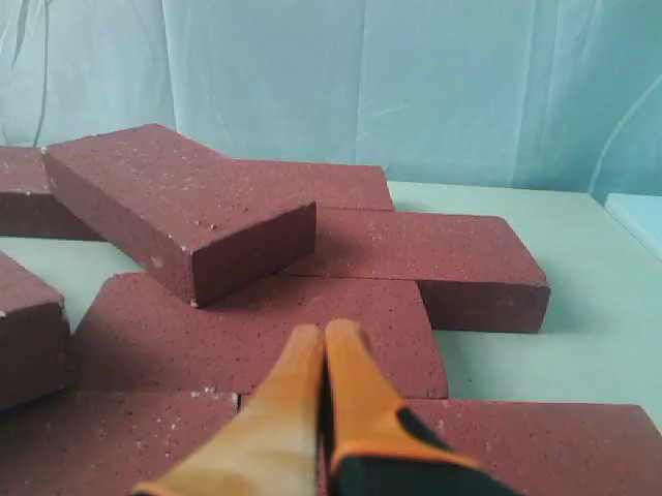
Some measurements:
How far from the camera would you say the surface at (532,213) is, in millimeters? 640
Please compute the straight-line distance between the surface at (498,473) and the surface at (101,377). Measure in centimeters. 22.4
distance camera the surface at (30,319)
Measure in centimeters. 26.1
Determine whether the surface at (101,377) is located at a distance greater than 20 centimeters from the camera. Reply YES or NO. YES
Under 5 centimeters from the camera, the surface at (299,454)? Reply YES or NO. NO
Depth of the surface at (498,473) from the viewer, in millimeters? 261
